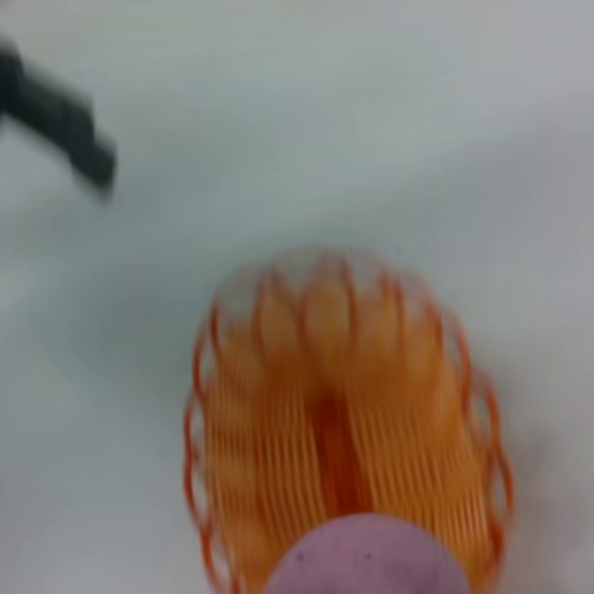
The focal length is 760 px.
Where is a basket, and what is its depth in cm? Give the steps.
Pixel: (338, 399)
Opposite edges: (183, 431), (497, 422)
Span in the image = √((497 - 183)² + (431 - 422)²) = 314 px
Physical span ≈ 15.5 cm
Distance = focal length · physical span / span in the image = 760 · 15.5 / 314 = 37.5 cm
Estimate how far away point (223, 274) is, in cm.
47.9
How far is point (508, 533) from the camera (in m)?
0.338
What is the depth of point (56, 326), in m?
0.495
